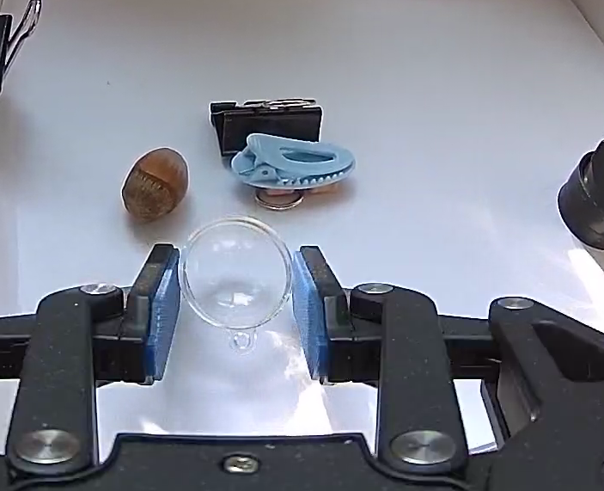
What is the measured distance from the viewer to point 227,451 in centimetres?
6.6

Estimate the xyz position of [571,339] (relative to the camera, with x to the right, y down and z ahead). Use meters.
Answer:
(0.041, 0.016, 0.092)

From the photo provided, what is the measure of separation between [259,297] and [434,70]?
13.8 centimetres

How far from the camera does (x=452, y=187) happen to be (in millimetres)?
224

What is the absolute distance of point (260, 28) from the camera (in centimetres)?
25.0

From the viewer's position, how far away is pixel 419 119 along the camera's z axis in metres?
0.240

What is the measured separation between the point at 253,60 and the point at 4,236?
4.66 inches

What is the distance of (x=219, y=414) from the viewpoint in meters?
0.162

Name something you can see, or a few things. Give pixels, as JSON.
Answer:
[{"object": "clear dome", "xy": [236, 282]}]

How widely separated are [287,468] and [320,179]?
14.3 centimetres

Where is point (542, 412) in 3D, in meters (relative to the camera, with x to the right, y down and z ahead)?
(0.028, 0.021, 0.071)

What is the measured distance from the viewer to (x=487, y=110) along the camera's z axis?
9.91 inches

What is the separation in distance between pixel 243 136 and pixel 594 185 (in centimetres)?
12.4

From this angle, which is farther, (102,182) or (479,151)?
(479,151)

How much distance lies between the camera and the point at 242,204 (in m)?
0.200

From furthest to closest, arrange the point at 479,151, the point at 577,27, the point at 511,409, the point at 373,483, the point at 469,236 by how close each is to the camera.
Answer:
the point at 577,27
the point at 479,151
the point at 469,236
the point at 511,409
the point at 373,483

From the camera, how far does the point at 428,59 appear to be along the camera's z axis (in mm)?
262

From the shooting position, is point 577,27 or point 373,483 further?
point 577,27
